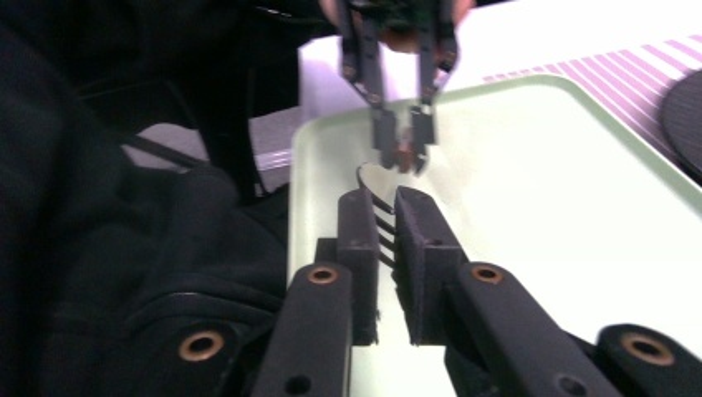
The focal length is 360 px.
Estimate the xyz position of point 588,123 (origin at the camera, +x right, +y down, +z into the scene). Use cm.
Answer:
(20.0, -6.3, 30.0)

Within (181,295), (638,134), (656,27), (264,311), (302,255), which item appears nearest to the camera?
(181,295)

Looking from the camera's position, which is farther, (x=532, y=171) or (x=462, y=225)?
(x=532, y=171)

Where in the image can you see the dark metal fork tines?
(383, 224)

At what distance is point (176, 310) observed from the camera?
0.206m

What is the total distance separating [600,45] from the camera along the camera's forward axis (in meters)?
0.381

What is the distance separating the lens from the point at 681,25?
0.376 meters

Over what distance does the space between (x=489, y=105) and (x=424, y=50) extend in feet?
0.545

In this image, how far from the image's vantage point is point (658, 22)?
38.9 centimetres

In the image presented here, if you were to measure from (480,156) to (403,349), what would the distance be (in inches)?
6.79

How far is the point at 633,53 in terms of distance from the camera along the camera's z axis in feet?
1.179

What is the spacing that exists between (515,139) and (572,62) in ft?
0.476

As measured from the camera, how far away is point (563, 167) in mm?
272

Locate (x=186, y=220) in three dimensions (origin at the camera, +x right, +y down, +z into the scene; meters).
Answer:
(-0.116, 0.016, 0.254)

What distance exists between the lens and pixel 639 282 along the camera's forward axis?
20.2 cm

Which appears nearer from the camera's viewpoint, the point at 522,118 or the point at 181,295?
the point at 181,295

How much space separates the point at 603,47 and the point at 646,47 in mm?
37

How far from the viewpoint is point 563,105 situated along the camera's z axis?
0.323 m
